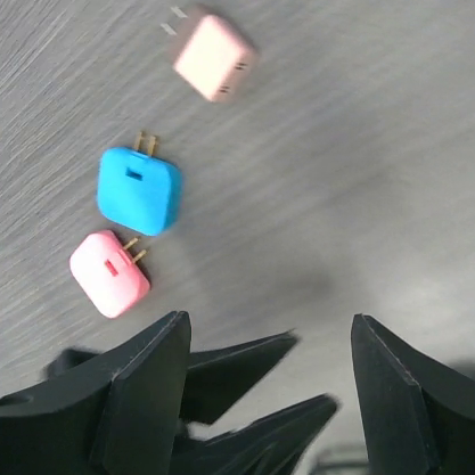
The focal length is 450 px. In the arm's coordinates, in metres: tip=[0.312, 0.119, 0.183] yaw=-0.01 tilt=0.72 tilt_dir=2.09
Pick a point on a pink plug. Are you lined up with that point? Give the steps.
Pink plug: at (213, 56)
Where the gripper would land if it went straight down: (373, 240)
Error right in the image ≈ -0.099 m
Error up in the image ≈ 0.113 m
Image right, in the arm's axes = (cos(yaw), sin(yaw)) = (cos(-0.01), sin(-0.01)) = (1.000, -0.010)
Image up, in the arm's axes = (-sin(yaw), cos(yaw)) = (0.010, 1.000)
Move = error right · image right + error up · image up = -0.099 · (1.000, -0.010) + 0.113 · (0.010, 1.000) = (-0.098, 0.114) m
Goal = tip + move = (0.312, 0.119) + (-0.098, 0.114) = (0.214, 0.233) m
Distance to move = √((-0.098)² + 0.114²) = 0.150 m
Lined up (within 0.02 m)? 0.150 ≥ 0.02, so no
